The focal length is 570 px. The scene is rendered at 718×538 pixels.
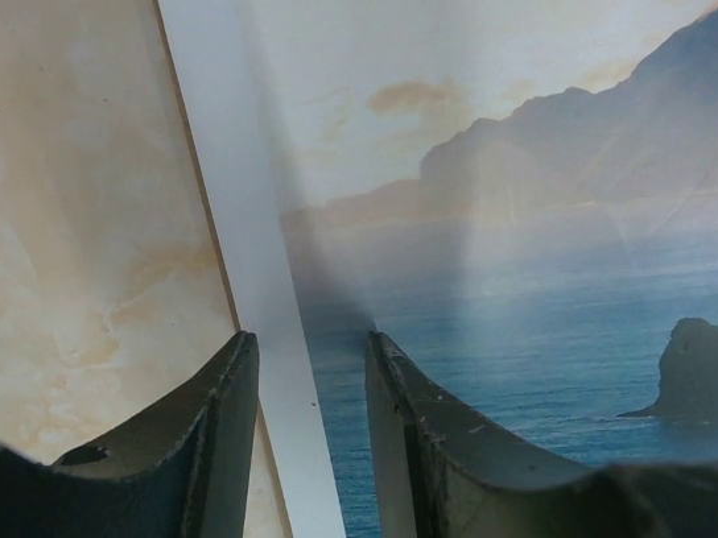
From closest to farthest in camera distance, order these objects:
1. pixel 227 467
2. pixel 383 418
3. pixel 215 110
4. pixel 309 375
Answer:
pixel 227 467 → pixel 383 418 → pixel 215 110 → pixel 309 375

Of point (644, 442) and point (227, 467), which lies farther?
point (644, 442)

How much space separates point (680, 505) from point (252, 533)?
0.170 metres

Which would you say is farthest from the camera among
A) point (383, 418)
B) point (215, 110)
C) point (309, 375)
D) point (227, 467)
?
point (309, 375)

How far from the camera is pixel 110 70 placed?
0.138 m

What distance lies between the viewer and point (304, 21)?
132 millimetres

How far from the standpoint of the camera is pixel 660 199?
0.454ft

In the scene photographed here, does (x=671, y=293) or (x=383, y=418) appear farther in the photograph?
(x=671, y=293)

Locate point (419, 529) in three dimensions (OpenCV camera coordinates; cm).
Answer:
(0.8, 3.7, 8.1)

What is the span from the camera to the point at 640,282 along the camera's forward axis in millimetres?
144

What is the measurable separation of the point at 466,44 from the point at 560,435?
104 mm

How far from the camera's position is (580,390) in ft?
0.505

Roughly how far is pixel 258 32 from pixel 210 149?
1.20 inches

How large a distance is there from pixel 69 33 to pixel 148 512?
128mm

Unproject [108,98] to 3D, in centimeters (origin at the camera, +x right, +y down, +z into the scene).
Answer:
(-6.4, -4.3, 14.0)

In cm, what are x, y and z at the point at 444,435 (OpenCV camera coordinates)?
(1.2, 2.4, 8.4)

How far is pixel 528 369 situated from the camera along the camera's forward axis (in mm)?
153

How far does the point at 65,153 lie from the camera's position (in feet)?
0.475

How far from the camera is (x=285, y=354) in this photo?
0.519ft

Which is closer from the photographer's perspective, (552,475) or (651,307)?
(552,475)

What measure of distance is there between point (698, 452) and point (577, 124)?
9.3 centimetres

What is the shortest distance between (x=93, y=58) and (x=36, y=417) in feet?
0.365

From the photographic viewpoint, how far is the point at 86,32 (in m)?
0.135
